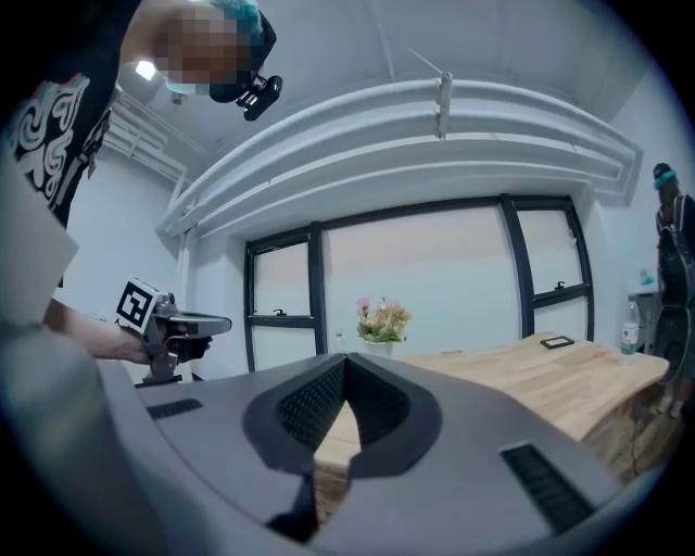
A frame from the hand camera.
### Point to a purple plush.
not in view

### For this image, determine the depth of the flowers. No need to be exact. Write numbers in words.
thirty-eight centimetres

